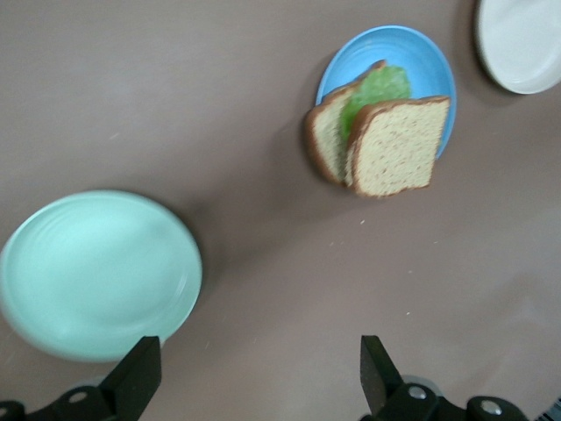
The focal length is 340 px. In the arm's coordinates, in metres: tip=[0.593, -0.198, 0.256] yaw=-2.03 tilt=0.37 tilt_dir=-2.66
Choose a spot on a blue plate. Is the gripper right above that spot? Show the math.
Blue plate: pixel (421, 53)
Spot straight below the gripper: (206, 203)
Offset right in the picture ≈ 0.284 m
Offset up in the picture ≈ 0.173 m
Picture right, in the arm's axes = (cos(yaw), sin(yaw)) = (cos(-2.03), sin(-2.03)) = (-0.443, -0.896)
Picture up, in the arm's axes = (-sin(yaw), cos(yaw)) = (0.896, -0.443)
Move = offset right * picture right + offset up * picture up = 0.284 * (-0.443, -0.896) + 0.173 * (0.896, -0.443) = (0.029, -0.331) m
Goal = tip + move = (0.593, -0.198) + (0.029, -0.331) = (0.622, -0.529) m
Length of the move = sqrt(0.029^2 + (-0.331)^2) = 0.332 m
Lined up (within 0.02 m)? 0.332 >= 0.02, so no
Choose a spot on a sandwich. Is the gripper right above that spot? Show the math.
Sandwich: pixel (394, 145)
Spot straight below the gripper: (206, 203)
Offset right in the picture ≈ 0.205 m
Offset up in the picture ≈ 0.066 m
Picture right, in the arm's axes = (cos(yaw), sin(yaw)) = (cos(-2.03), sin(-2.03)) = (-0.443, -0.896)
Picture up, in the arm's axes = (-sin(yaw), cos(yaw)) = (0.896, -0.443)
Move = offset right * picture right + offset up * picture up = 0.205 * (-0.443, -0.896) + 0.066 * (0.896, -0.443) = (-0.032, -0.213) m
Goal = tip + move = (0.593, -0.198) + (-0.032, -0.213) = (0.561, -0.411) m
Length of the move = sqrt((-0.032)^2 + (-0.213)^2) = 0.215 m
Lined up (within 0.02 m)? 0.215 >= 0.02, so no
